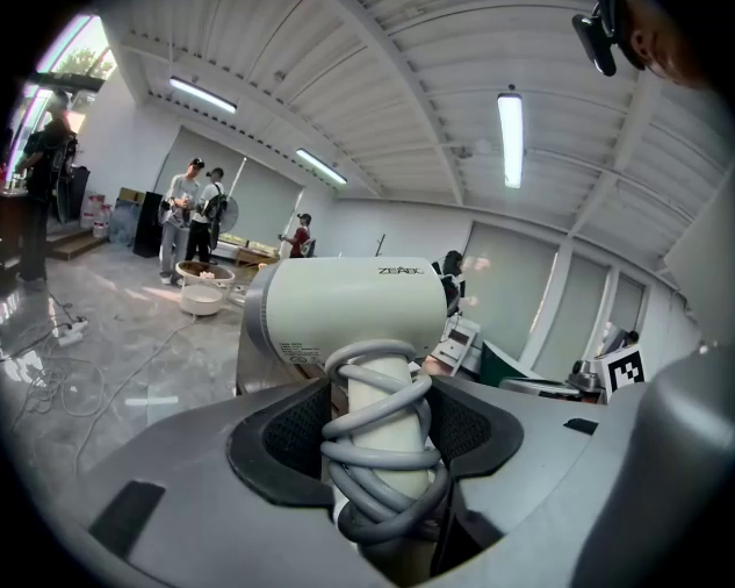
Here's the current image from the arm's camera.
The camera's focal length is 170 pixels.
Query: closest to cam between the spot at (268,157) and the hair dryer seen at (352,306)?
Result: the hair dryer seen at (352,306)
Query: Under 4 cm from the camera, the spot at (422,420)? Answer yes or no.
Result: no
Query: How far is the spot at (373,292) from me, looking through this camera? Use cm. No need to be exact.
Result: 9 cm
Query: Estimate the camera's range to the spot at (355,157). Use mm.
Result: 2938 mm
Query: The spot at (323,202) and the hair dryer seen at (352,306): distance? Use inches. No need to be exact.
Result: 226 in
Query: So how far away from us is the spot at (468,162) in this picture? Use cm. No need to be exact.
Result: 194 cm
